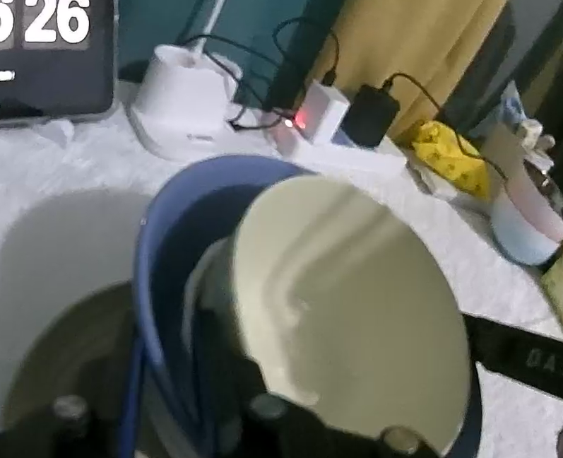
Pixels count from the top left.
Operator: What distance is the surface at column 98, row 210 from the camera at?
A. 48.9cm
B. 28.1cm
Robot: B
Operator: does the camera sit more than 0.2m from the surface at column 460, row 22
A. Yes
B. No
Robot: A
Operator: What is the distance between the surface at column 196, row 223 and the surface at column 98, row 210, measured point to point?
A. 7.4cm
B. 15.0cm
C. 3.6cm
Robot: B
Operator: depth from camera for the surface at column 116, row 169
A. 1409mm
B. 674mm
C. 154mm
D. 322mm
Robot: D
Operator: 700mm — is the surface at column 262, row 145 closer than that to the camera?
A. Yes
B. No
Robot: A
